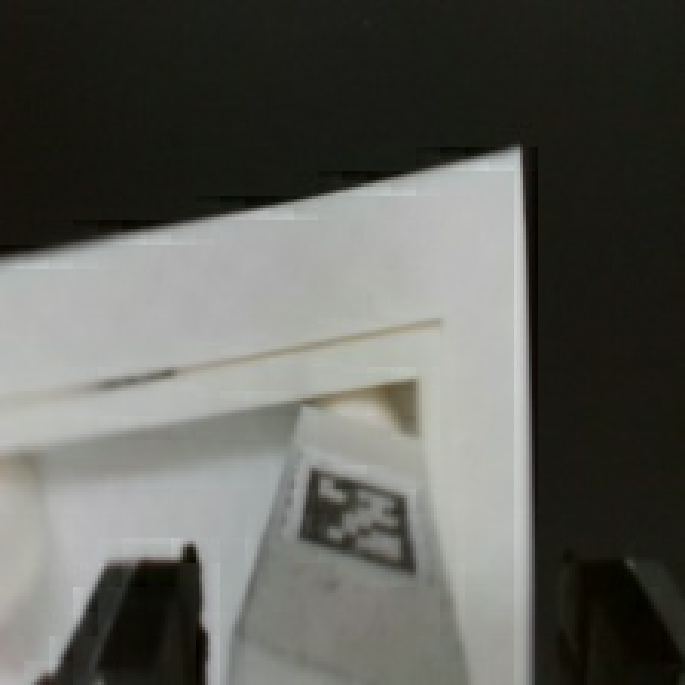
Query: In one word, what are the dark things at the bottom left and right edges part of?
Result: Gripper
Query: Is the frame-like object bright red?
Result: No, it is white.
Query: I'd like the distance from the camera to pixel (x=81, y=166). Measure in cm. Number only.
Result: 14.5
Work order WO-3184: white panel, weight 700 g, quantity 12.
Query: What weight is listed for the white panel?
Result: 700 g
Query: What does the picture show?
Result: A pale tapered block with a square printed marker sits in the corner of a white frame-like object on a dark surface, with dark gripper fingers at the bottom edge.
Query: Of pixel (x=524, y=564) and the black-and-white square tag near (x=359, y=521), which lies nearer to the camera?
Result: black-and-white square tag near (x=359, y=521)
